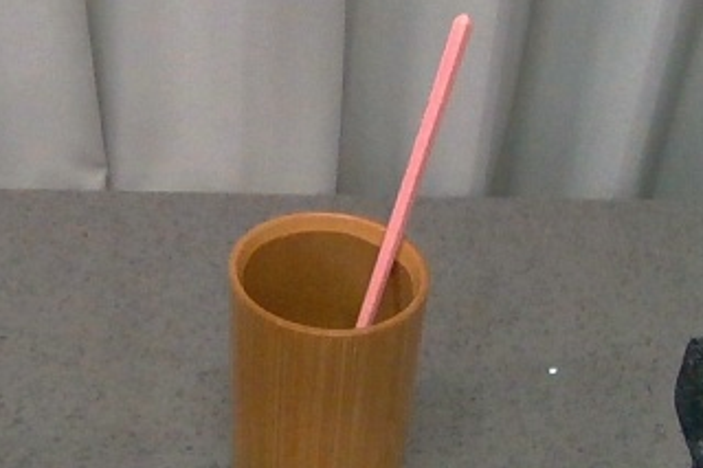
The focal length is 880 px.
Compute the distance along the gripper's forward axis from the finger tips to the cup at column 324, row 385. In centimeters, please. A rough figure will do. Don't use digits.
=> Eighteen centimetres.
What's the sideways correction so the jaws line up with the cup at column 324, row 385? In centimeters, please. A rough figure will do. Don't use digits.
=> Right three centimetres.
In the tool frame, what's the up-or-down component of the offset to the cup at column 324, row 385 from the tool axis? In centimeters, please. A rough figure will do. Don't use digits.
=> Down eighteen centimetres.
